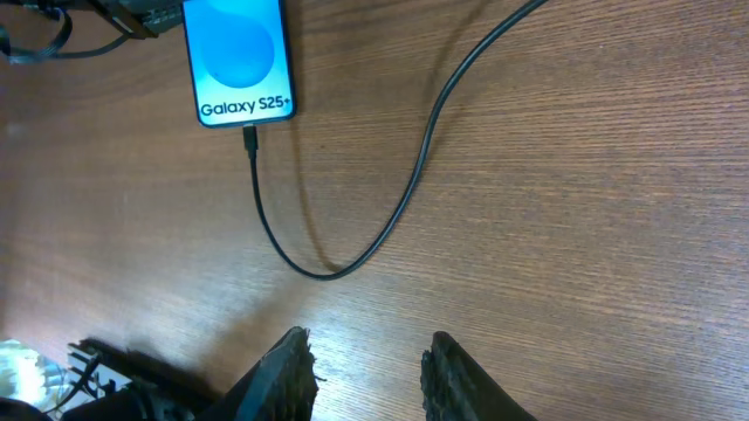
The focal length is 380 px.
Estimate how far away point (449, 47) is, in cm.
23.8
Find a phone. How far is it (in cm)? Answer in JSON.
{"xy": [235, 28], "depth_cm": 27.2}
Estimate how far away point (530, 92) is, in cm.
21.4
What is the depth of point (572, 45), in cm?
20.2
